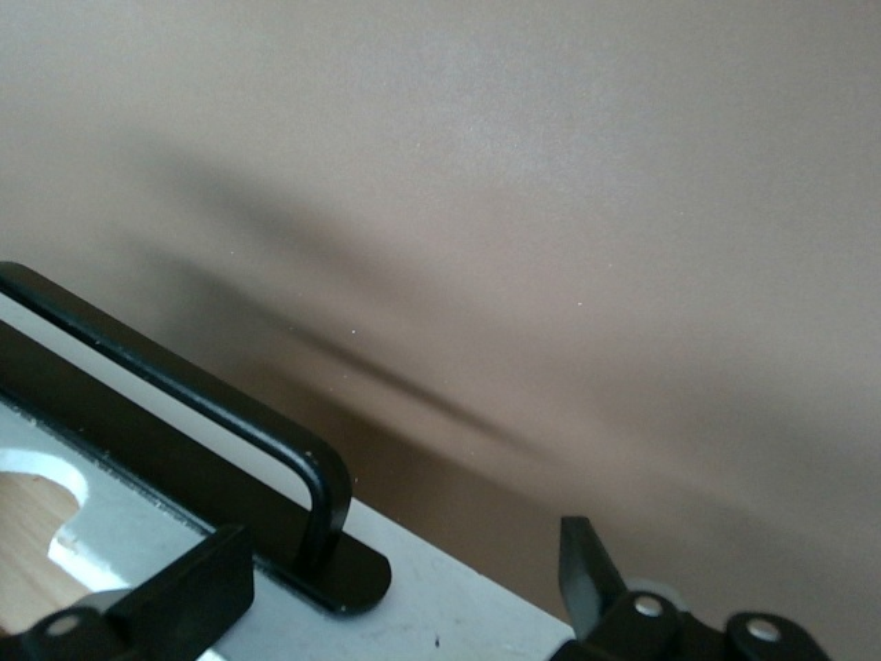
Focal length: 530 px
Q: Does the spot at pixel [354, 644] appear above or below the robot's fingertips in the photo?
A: below
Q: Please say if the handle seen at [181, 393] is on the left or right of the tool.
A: left
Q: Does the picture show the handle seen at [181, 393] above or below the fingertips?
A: above
